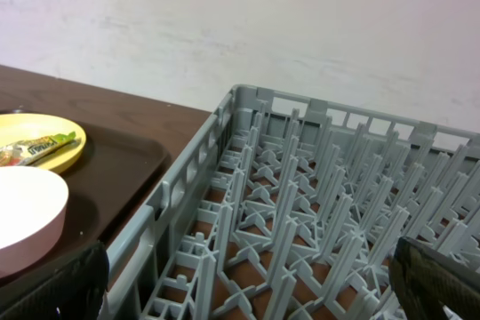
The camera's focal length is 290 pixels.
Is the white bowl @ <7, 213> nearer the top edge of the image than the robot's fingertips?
yep
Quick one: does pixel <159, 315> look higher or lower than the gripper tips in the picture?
lower
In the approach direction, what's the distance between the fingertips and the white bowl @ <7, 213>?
0.170 m
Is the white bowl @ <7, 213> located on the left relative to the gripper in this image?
yep
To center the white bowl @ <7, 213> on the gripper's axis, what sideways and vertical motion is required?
0.244 m to the left; 0.102 m down
